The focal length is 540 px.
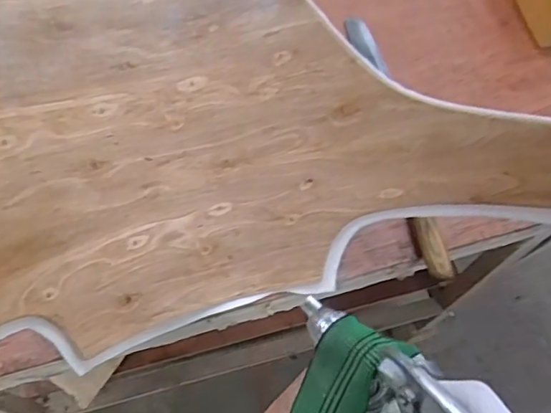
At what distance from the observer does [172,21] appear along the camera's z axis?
0.628m

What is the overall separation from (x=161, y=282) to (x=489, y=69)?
625 millimetres

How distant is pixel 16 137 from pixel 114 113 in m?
0.122

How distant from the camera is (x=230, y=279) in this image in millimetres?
676

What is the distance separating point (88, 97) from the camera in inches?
22.89

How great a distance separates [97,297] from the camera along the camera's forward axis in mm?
581

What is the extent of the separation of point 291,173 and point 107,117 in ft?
0.755

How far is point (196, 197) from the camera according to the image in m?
0.653

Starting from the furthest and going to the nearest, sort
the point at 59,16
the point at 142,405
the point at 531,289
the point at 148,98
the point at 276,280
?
the point at 531,289
the point at 142,405
the point at 276,280
the point at 148,98
the point at 59,16

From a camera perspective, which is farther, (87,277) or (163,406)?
(163,406)

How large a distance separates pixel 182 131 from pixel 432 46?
19.86 inches

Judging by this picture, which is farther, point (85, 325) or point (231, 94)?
point (231, 94)

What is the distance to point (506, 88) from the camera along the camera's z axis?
2.853 ft

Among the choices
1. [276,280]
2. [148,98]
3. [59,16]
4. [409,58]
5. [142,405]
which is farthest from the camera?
[142,405]

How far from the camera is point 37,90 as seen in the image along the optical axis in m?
0.550

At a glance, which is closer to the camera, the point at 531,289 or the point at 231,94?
the point at 231,94

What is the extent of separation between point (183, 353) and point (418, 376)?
90.2 centimetres

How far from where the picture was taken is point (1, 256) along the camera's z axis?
478 mm

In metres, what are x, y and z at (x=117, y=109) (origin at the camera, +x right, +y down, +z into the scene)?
(-0.182, -0.111, 0.606)

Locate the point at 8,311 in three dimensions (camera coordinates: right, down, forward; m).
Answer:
(-0.247, 0.097, 0.475)

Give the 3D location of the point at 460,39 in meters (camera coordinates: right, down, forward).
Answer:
(0.308, -0.282, 0.949)

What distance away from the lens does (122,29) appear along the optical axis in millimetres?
608

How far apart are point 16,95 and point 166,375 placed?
29.24 inches
